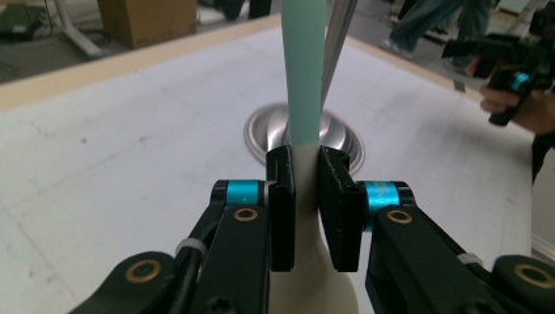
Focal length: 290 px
The camera sees the spot at <432, 242> at a depth of 6.0 centimeters.
In camera coordinates, the spot at <216, 122> has a depth of 34.5 centimeters.
Of the spot at <20, 174> and the spot at <62, 85>, the one in front from the camera's view is the spot at <20, 174>.
The camera is separated from the spot at <77, 217> by 22.8 centimeters.
